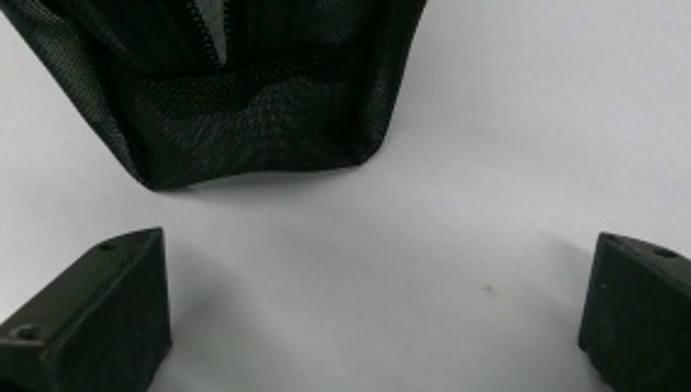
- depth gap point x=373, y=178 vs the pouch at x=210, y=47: 3.9cm.
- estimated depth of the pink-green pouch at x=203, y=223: Not visible.
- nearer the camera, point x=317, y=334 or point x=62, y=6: Point x=62, y=6.
